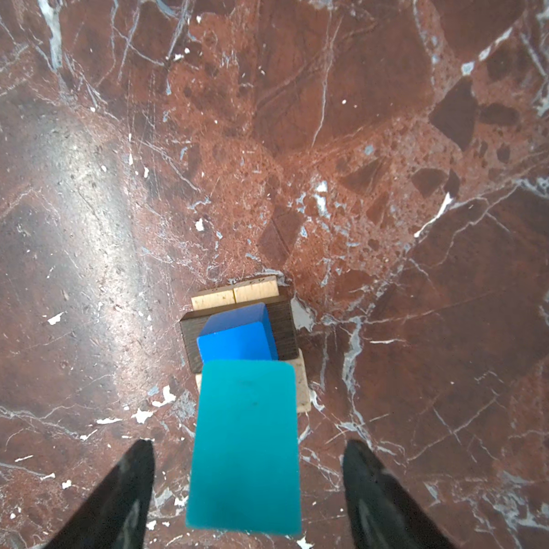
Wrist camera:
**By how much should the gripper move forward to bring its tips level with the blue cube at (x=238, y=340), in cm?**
4.4 cm

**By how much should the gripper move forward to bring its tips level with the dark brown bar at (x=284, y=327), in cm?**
7.0 cm

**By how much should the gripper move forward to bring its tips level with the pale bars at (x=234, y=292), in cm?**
9.1 cm

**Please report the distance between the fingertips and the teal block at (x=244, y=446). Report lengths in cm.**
0.9 cm

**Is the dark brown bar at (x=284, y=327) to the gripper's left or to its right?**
Right

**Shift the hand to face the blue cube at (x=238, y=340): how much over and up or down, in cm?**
Left by 0.1 cm / up by 0.6 cm

